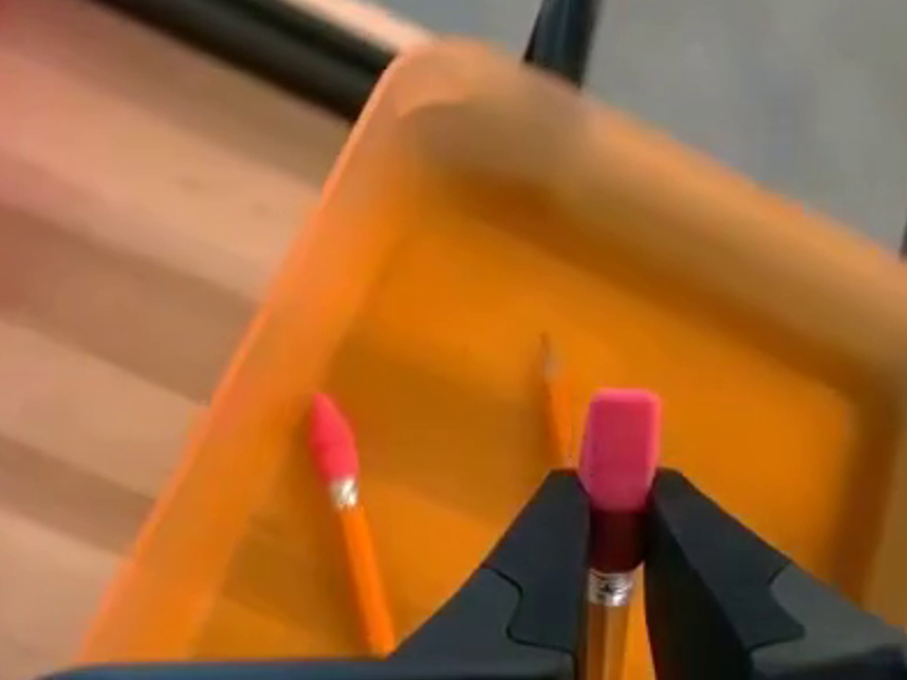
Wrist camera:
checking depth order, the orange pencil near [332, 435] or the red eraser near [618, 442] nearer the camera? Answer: The red eraser
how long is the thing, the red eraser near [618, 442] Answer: Approximately 24 millimetres
